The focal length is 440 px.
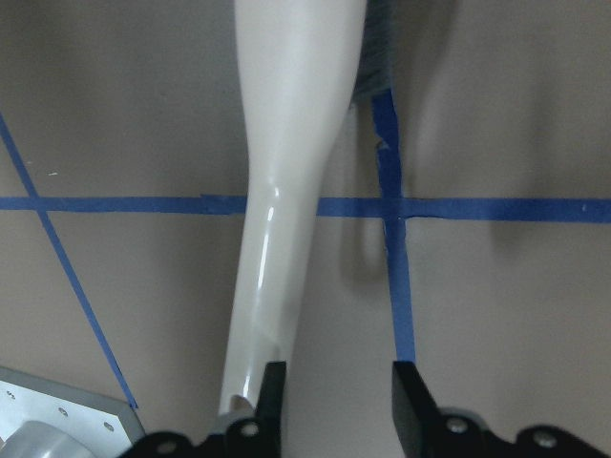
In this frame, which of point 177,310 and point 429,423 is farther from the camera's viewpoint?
point 177,310

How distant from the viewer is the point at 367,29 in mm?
160

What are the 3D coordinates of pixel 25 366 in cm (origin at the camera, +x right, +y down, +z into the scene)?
(-26.9, 13.2, 42.2)

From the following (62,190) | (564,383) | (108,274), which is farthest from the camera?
(108,274)

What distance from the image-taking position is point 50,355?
15.37 inches

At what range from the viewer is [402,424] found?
14.1 cm

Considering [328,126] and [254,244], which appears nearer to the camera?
[328,126]

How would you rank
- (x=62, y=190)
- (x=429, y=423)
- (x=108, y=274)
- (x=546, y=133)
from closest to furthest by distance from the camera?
1. (x=429, y=423)
2. (x=546, y=133)
3. (x=62, y=190)
4. (x=108, y=274)

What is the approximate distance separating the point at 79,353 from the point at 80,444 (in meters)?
0.12

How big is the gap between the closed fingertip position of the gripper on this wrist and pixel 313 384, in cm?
11.5

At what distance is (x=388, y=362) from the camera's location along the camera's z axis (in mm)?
237

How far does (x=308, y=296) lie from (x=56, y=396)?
0.998ft

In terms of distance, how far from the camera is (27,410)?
44.3 cm

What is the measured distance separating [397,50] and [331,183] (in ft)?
0.20

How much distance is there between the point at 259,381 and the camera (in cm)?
16.2

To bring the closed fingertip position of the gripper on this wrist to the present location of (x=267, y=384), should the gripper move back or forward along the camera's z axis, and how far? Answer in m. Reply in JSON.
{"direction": "back", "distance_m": 0.020}

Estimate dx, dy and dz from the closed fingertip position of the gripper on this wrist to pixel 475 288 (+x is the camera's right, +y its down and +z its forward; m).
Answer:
(0.063, -0.031, 0.036)

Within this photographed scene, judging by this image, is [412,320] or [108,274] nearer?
[412,320]

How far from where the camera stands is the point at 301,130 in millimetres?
130

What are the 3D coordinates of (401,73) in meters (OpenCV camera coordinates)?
(0.035, -0.058, 0.165)

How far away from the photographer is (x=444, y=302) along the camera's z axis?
0.21 m

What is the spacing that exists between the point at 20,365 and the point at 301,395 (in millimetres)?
311

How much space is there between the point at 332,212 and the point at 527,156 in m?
0.08

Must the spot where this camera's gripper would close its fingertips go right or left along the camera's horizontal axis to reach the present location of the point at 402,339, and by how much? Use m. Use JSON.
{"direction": "right", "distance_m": 0.036}

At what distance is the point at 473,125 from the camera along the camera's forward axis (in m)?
0.16

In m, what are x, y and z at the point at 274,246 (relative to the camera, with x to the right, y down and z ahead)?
(-0.011, 0.006, 0.154)

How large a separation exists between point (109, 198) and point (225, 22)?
133 mm
